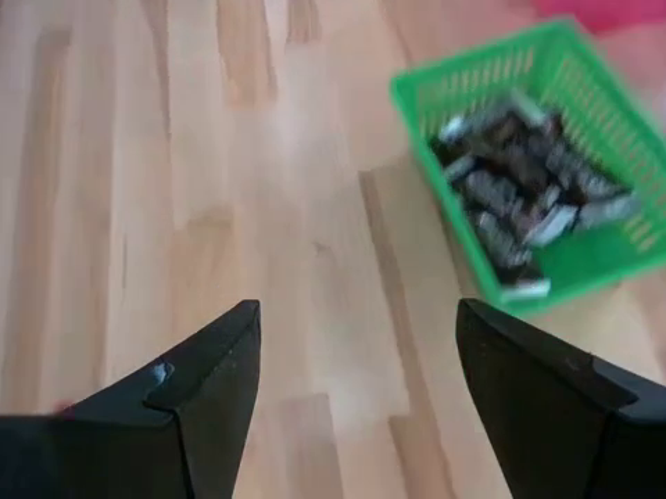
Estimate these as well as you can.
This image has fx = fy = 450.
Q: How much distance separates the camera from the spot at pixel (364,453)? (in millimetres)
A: approx. 239 millimetres
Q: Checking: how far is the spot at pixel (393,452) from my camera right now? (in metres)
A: approx. 0.237 metres
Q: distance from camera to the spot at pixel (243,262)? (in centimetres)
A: approx. 29.1 centimetres
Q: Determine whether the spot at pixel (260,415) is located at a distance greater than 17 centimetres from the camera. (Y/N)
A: Y
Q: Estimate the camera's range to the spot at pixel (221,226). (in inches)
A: approx. 11.9 inches
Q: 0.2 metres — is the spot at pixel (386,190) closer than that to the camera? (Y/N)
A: N
